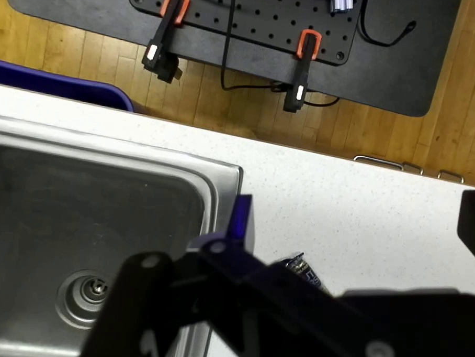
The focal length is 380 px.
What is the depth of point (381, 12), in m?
0.549
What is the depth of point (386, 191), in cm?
62.2
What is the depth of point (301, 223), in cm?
61.1
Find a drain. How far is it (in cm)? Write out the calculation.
Position in the image: (84, 288)
Edges: (69, 324), (91, 270)
Size in pixels = √((91 − 69)² + (324 − 270)²) = 58 px
True size ≈ 11.3 cm
Distance = focal length × true size / size in pixels = 380 × 11.3 / 58 = 74.0 cm
